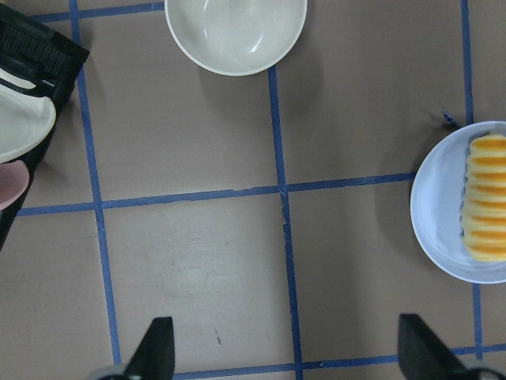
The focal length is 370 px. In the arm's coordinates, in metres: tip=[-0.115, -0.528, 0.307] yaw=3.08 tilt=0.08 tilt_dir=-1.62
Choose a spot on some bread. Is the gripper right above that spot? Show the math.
Bread: at (484, 209)
Going straight down, the gripper lands at: (267, 226)
Offset right in the picture ≈ 0.255 m
Offset up in the picture ≈ 0.021 m
Picture right, in the arm's axes = (cos(yaw), sin(yaw)) = (cos(3.08), sin(3.08)) = (-0.998, 0.062)
Picture up, in the arm's axes = (-sin(yaw), cos(yaw)) = (-0.062, -0.998)
Move = offset right · picture right + offset up · picture up = 0.255 · (-0.998, 0.062) + 0.021 · (-0.062, -0.998) = (-0.256, -0.005) m
Target = tip + move = (-0.115, -0.528) + (-0.256, -0.005) = (-0.371, -0.533) m
Distance to move = √((-0.256)² + (-0.005)²) = 0.256 m
Lined up (within 0.02 m)? 0.256 ≥ 0.02, so no
